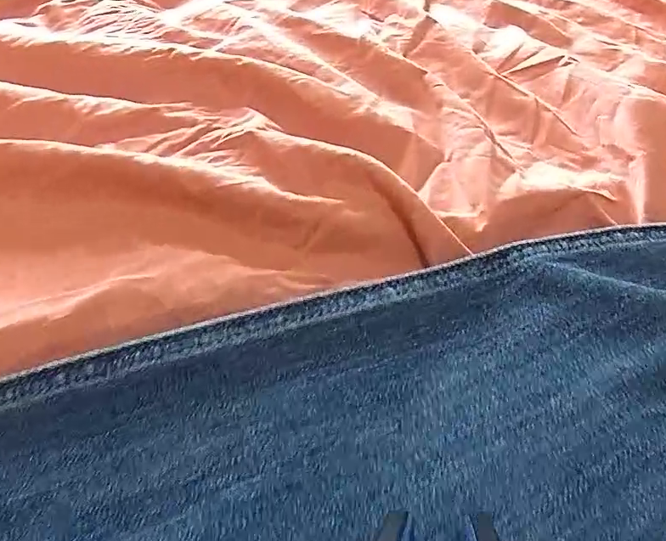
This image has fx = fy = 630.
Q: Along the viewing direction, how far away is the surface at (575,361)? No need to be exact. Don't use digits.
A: twenty-one centimetres
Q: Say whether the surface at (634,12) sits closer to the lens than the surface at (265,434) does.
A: nope
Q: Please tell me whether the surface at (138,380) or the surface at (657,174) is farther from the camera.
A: the surface at (657,174)
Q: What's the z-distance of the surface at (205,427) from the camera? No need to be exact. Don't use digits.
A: nineteen centimetres
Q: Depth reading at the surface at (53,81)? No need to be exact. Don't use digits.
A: thirty-five centimetres
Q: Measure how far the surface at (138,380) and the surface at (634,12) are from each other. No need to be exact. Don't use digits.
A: fifty-eight centimetres
